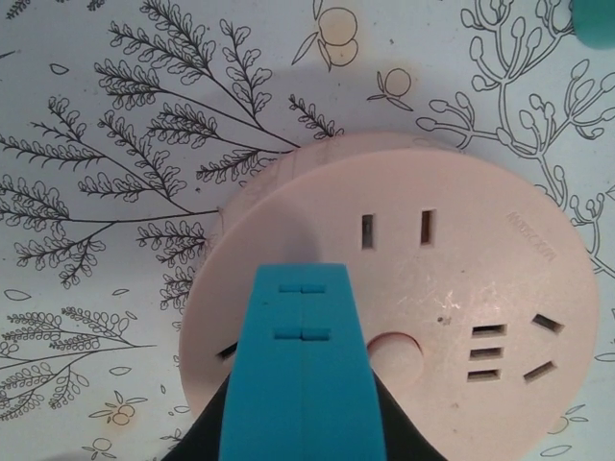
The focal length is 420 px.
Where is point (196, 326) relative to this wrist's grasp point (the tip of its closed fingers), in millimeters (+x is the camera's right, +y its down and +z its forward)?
(-27, -10, 11)

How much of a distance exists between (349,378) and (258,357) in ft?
0.049

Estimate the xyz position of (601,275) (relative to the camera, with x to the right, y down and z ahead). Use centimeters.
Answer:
(9.1, 1.4, 13.2)

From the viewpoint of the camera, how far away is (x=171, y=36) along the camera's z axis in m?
0.098

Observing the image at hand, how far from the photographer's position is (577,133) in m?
0.116

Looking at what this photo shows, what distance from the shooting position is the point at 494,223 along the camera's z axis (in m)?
0.095

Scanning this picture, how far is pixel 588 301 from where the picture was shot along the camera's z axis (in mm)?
100

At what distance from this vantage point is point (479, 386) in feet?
0.345

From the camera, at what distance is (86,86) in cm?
9.9

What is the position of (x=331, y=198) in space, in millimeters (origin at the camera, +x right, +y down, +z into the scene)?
(5, -7, 94)

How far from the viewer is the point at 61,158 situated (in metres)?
0.104

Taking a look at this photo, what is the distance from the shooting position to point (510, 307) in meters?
0.099

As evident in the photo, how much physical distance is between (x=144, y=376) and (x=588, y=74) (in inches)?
6.02

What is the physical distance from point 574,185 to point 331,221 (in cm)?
7.6

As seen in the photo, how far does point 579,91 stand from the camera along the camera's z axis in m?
0.112

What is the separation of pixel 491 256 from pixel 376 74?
0.052m

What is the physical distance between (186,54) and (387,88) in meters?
0.051

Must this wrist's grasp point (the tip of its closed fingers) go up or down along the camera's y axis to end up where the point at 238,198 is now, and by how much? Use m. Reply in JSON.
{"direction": "up", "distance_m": 0.042}

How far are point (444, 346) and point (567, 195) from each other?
60 mm

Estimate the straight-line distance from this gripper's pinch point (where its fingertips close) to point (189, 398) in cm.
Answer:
3.5

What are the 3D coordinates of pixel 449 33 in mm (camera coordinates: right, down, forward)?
(35, -49, 104)

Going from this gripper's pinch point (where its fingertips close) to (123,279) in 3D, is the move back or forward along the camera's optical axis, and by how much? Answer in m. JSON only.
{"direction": "forward", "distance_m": 0.022}
